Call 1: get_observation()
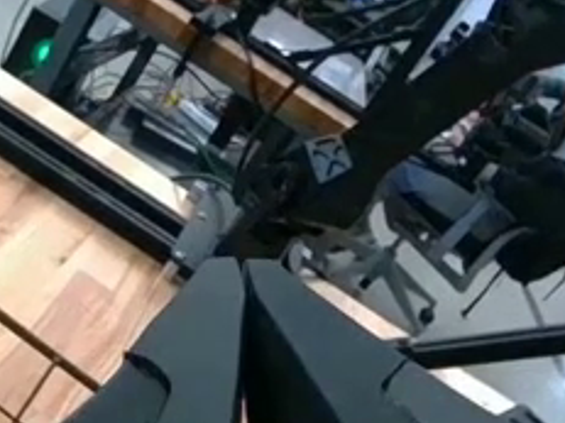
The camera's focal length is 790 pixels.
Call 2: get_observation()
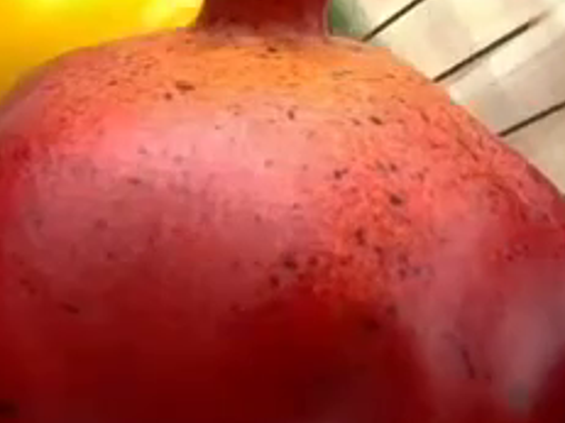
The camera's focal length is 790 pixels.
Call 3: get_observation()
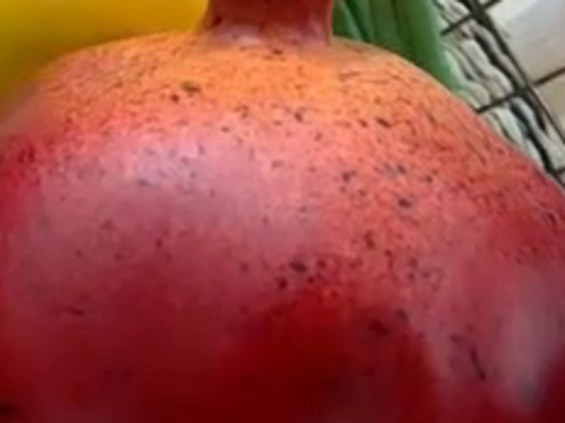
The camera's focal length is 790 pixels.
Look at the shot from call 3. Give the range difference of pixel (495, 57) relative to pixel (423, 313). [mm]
Just about 207 mm.

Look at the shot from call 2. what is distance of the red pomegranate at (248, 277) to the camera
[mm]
Roughly 65 mm from the viewpoint.

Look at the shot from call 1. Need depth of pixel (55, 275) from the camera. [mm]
Around 603 mm.

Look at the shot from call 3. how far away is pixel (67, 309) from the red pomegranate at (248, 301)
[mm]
I get 15 mm.

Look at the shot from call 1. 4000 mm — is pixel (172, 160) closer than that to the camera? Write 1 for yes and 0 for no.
1

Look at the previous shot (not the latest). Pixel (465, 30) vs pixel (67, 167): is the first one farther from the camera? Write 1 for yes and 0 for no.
1

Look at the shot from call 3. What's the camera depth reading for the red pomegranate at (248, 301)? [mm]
Roughly 66 mm from the viewpoint.

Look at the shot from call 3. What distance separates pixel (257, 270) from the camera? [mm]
66 mm.

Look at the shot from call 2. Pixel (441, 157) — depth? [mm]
Pixel (441, 157) sits about 76 mm away.

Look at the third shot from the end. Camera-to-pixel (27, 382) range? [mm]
I'd say 493 mm.

